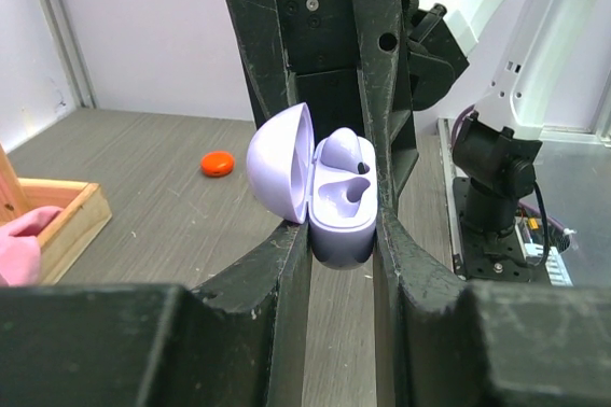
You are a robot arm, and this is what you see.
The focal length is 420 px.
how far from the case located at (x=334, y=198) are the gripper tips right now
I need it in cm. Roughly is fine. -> 2 cm
